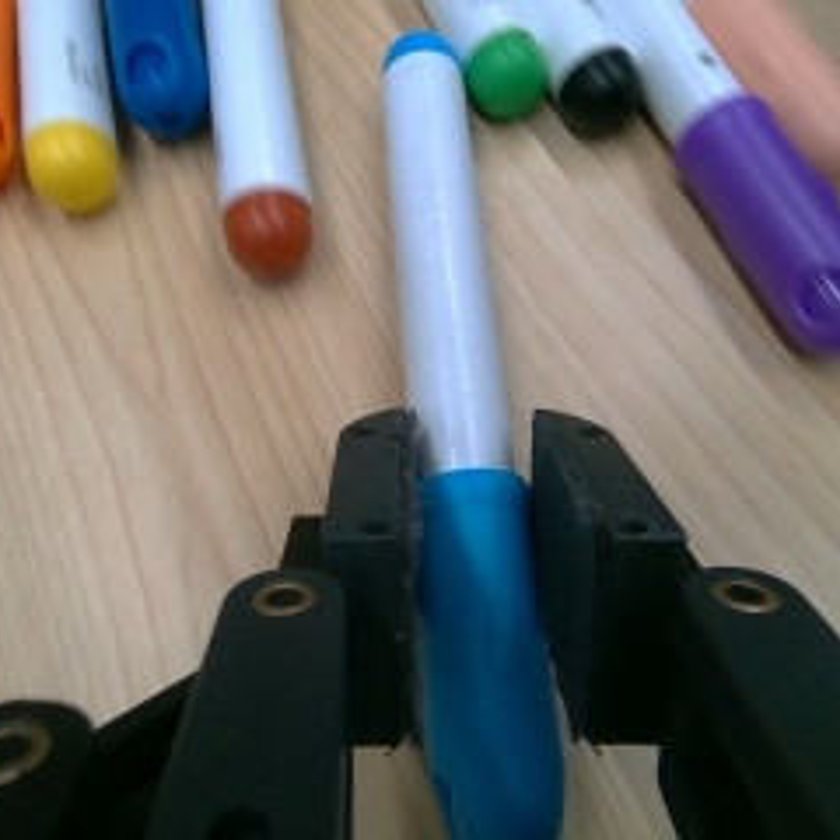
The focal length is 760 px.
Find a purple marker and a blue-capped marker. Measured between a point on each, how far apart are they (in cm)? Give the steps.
Purple marker: pixel (803, 253), depth ~ 11.7 cm
Blue-capped marker: pixel (155, 43), depth ~ 13.6 cm
Difference across the image ~ 11.4 cm
Depth difference = 13.6 - 11.7 = 1.9 cm
Distance = sqrt(difference across the image**2 + depth difference**2) = sqrt(11.4**2 + 1.9**2) = 11.6 cm
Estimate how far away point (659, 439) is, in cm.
12.0
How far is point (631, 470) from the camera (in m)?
0.079
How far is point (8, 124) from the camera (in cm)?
13.4
